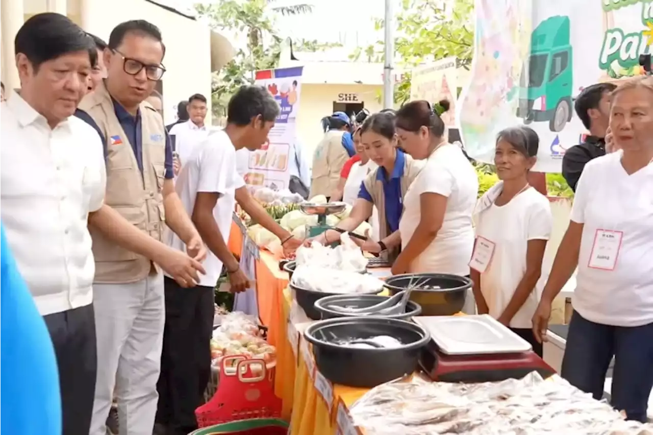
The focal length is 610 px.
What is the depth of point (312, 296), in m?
1.919
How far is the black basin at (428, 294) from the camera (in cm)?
185.5
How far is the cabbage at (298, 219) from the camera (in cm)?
361.3
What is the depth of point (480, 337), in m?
1.545
